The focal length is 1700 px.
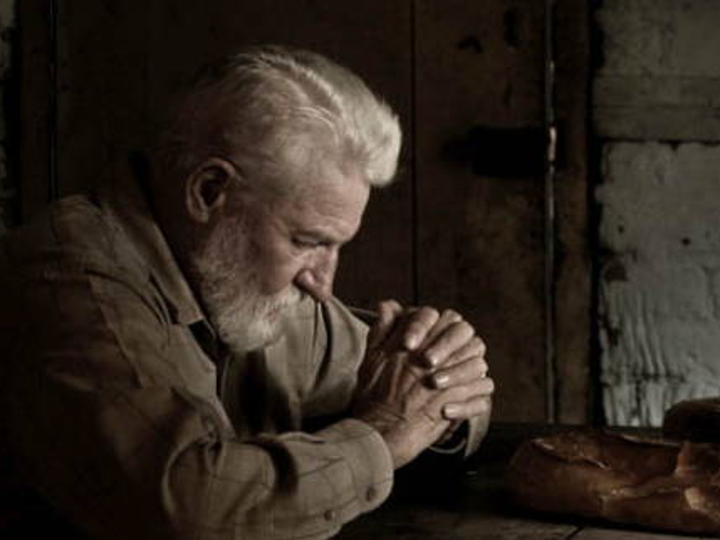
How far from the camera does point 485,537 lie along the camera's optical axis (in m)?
1.67

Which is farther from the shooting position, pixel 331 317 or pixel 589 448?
pixel 331 317

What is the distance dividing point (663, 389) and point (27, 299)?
1.84 metres

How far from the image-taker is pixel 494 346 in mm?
3293

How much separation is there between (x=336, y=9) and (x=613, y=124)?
0.58 m

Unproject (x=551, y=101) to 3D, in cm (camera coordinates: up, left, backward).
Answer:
(32, -36, -322)

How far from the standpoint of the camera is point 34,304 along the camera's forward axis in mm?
1603

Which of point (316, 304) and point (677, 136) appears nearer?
point (316, 304)

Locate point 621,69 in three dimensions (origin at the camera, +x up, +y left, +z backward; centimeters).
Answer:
(38, -49, -317)

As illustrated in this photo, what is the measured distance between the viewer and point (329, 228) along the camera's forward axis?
1.78 m

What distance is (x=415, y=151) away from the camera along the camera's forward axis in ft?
10.8

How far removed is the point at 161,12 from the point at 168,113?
1.66 meters

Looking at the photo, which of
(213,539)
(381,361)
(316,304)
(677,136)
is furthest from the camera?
(677,136)

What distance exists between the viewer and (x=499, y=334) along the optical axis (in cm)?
329

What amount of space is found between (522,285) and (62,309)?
178 cm

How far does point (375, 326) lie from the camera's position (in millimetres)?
1847

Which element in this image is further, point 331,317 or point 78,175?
point 78,175

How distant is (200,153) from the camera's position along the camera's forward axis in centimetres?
173

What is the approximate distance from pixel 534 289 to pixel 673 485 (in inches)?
63.3

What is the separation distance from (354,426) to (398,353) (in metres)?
0.15

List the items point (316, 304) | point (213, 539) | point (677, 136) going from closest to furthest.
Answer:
1. point (213, 539)
2. point (316, 304)
3. point (677, 136)

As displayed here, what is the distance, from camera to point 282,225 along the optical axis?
1775 millimetres

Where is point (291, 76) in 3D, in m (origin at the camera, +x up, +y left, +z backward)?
(0.19, 0.07, -1.70)
